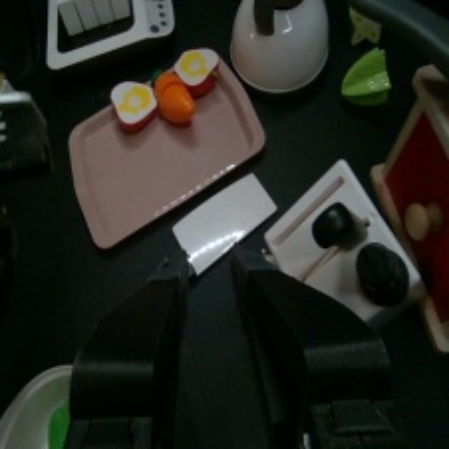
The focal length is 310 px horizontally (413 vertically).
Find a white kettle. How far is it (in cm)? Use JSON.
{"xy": [283, 28], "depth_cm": 35.1}
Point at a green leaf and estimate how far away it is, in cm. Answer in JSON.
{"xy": [366, 76], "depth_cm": 35.5}
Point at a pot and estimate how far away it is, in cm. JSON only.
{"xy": [10, 420], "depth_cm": 24.8}
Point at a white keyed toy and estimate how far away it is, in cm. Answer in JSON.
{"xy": [110, 12], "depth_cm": 45.8}
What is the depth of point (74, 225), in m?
0.362
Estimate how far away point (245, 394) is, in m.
0.274
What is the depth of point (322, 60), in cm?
38.4
